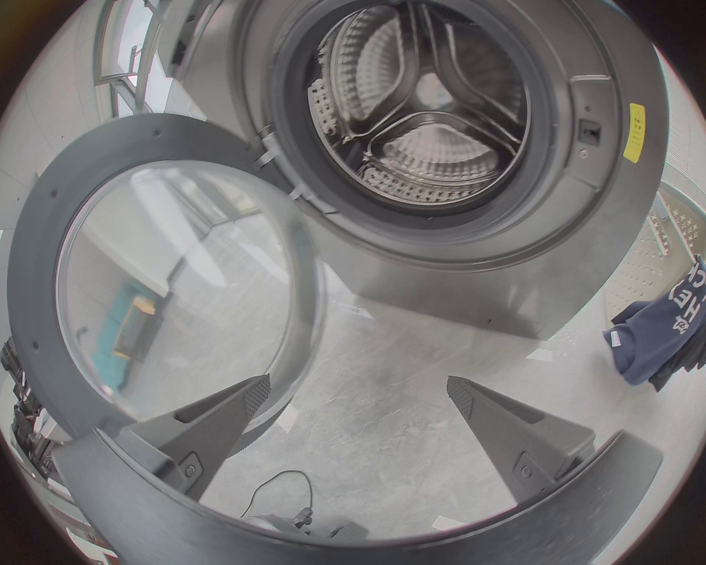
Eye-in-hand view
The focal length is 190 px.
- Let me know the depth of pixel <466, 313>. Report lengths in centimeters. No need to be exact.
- The camera is 41 cm from pixel <466, 313>.
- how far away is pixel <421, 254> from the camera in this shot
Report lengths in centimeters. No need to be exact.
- Close to 32 cm.
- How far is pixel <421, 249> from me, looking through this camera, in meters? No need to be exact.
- Estimated at 0.31 m.
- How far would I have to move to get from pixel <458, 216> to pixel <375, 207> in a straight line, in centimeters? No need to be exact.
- It's about 14 cm.
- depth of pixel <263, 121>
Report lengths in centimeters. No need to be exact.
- I'd estimate 21 cm.
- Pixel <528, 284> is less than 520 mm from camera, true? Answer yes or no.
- yes
